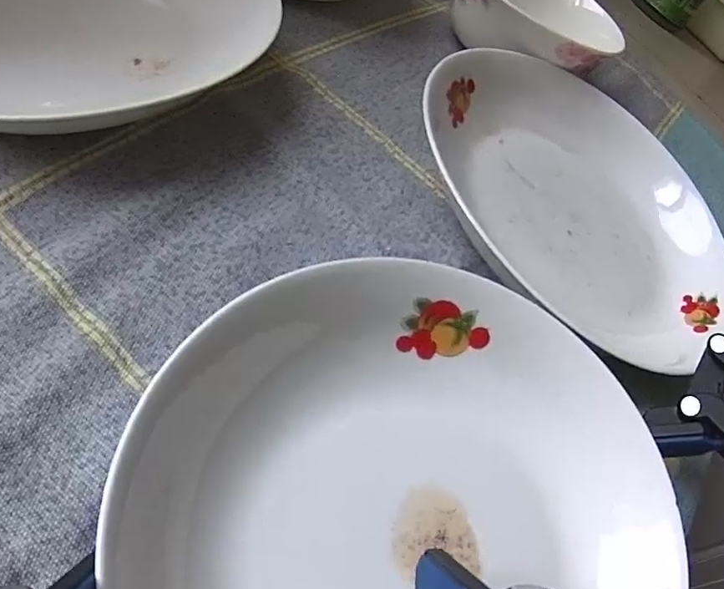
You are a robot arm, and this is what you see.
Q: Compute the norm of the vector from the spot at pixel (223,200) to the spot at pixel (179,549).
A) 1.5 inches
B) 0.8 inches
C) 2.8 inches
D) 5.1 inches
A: D
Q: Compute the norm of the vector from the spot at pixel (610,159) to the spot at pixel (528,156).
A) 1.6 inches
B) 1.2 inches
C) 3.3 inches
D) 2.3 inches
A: D
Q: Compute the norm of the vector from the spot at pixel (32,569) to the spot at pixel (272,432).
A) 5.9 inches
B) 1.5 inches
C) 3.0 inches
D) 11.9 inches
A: C
